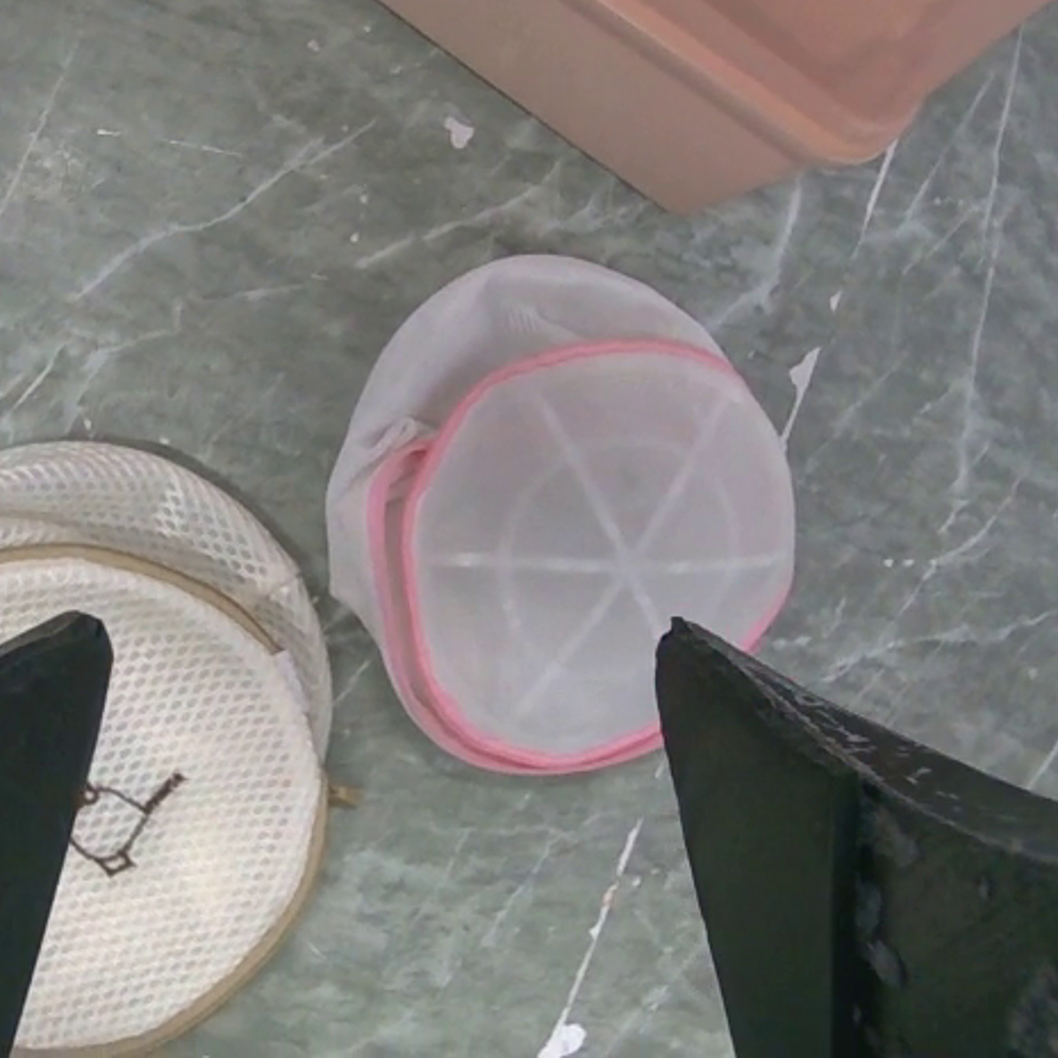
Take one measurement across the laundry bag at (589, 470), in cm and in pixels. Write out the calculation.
Real span ≈ 16.5 cm
Edges: (393, 681), (710, 342)
Span in the image = √((710 − 393)² + (681 − 342)²) = 464 px
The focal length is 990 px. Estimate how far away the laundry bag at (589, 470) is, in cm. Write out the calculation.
Distance from the camera = focal length × real span / span in the image = 990 × 16.5 / 464 = 35.2 cm
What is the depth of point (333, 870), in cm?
35.7
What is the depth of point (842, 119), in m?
0.296
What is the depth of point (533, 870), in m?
0.377
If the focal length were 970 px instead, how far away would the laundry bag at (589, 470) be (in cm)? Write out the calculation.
Distance from the camera = focal length × real span / span in the image = 970 × 16.5 / 464 = 34.5 cm
